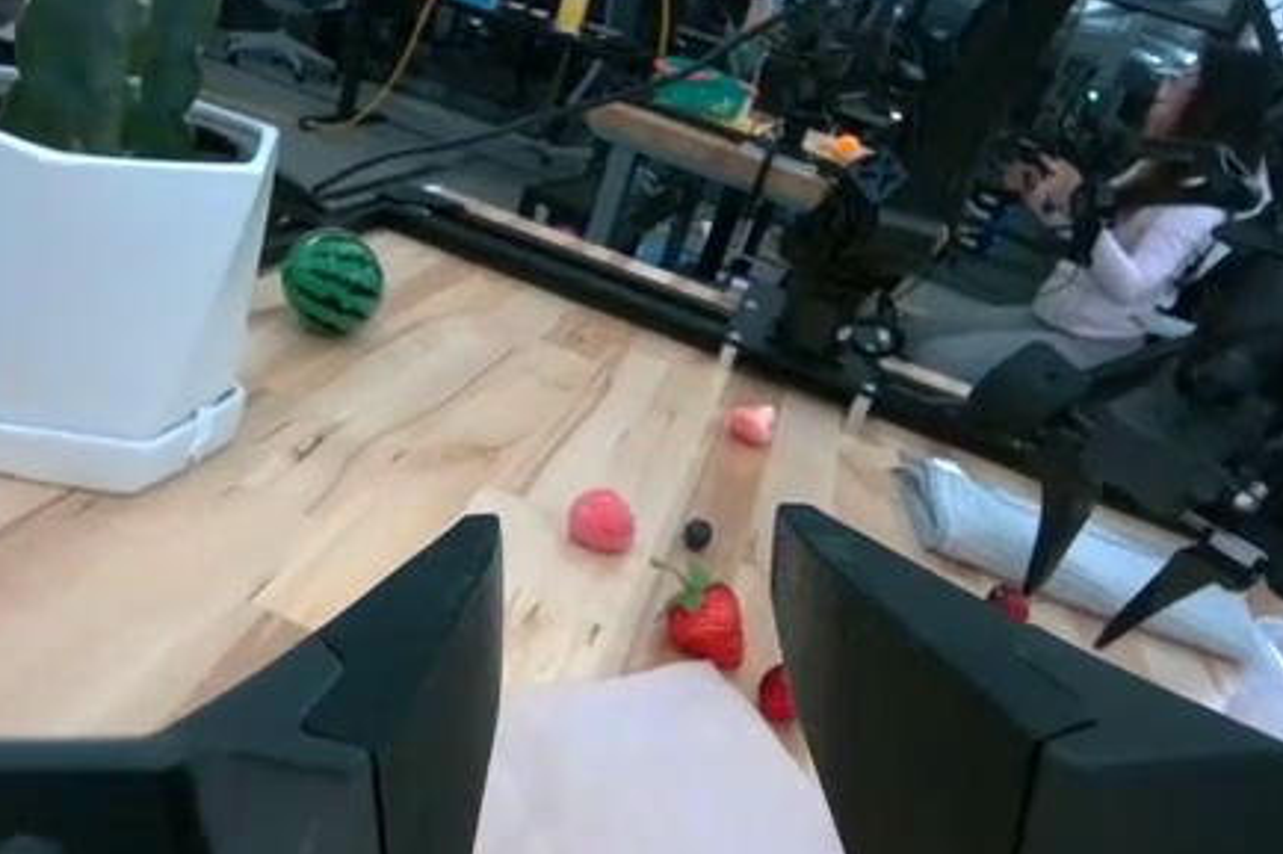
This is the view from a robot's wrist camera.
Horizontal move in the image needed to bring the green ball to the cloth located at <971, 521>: right.
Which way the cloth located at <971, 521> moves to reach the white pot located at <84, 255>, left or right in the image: left.
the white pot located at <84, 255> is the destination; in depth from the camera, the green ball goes closer
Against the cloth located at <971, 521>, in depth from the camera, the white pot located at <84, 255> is closer.
